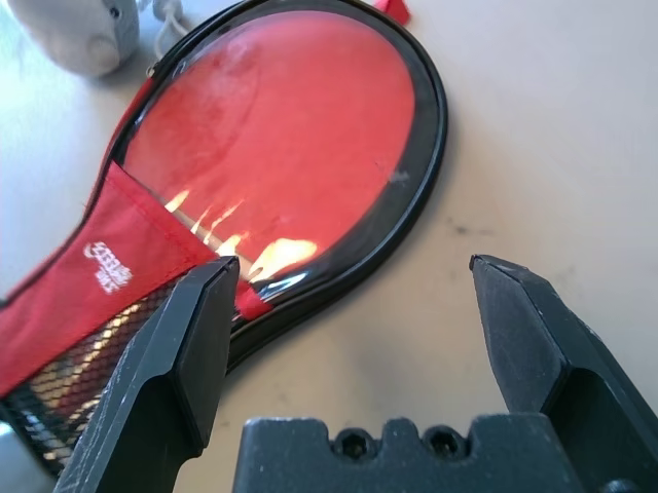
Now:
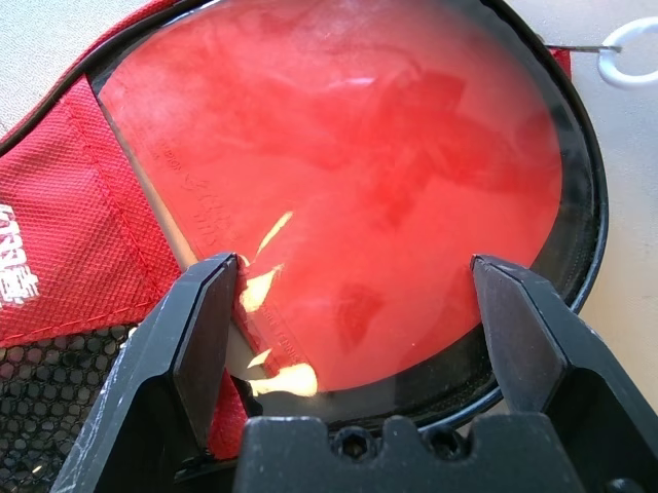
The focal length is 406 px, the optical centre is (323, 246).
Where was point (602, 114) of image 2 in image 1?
[433, 51]
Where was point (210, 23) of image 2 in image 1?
[172, 111]
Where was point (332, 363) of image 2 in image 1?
[301, 264]
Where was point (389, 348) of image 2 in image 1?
[330, 245]
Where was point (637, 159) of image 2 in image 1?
[465, 69]
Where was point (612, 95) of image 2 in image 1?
[437, 35]
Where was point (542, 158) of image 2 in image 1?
[394, 99]
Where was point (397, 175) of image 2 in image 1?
[306, 148]
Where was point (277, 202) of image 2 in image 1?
[243, 193]
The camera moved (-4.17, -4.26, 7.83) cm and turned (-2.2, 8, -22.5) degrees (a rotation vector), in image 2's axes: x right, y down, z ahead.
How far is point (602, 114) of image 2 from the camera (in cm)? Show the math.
Match in image 1: (433, 51)
Lens distortion: small
Corrected for the turn = (433, 51) rotated by (2.2, -8, 22.5) degrees = (444, 85)
Disparity in x = 444 - 602 = -158 px
Pixels from centre = 444 - 323 = 121 px
Depth = (focal length * move right - pixels from centre * move ahead) / disparity = (406 * (-4.17) - 121 * 7.83) / (-158) = (-1693.02 - 947.43) / (-158) = -2640.45 / (-158) = 16.7 cm
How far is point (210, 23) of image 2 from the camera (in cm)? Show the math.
Match in image 1: (172, 111)
Lens distortion: small
Corrected for the turn = (172, 111) rotated by (2.2, -8, 22.5) degrees = (175, 23)
Disparity in x = 175 - 210 = -35 px
Pixels from centre = 175 - 323 = -148 px
Depth = (focal length * move right - pixels from centre * move ahead) / disparity = (406 * (-4.17) - (-148) * 7.83) / (-35) = (-1693.02 - (-1158.84)) / (-35) = -534.18 / (-35) = 15.3 cm
